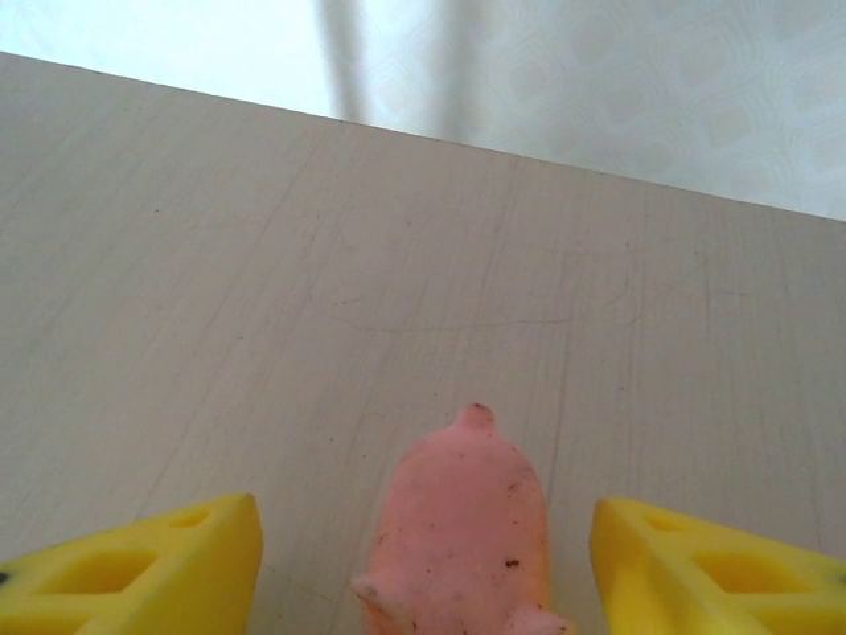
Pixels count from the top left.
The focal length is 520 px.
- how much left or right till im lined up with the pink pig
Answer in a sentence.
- Taken left-right from the claw, the pink pig is located 0.5 cm to the right.
